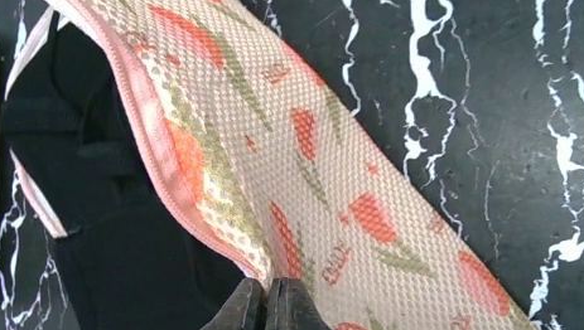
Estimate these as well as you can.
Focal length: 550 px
### I want to know how far the bra @ (130, 272) is from the camera.
1) 95.2 cm
2) 30.1 cm
3) 53.6 cm
4) 17.0 cm
2

### What depth would a depth sensor at the camera report for the spot at pixel (423, 145)?
1) 38.0 cm
2) 56.6 cm
3) 25.5 cm
4) 17.1 cm
3

### Depth of the spot at pixel (104, 197) from the viewer?
1) 14.8 cm
2) 32.0 cm
2

### camera distance: the spot at pixel (459, 175) less than the spot at pixel (29, 250)?
1) Yes
2) No
1

### How much more depth does the spot at pixel (4, 214) have than the spot at pixel (519, 280)?
1) 10.9 cm
2) 20.3 cm
3) 37.7 cm
4) 70.0 cm
2

### Q: distance between the bra @ (130, 272) and the spot at pixel (56, 168)?
1) 8.9 cm
2) 3.0 cm
3) 5.2 cm
1

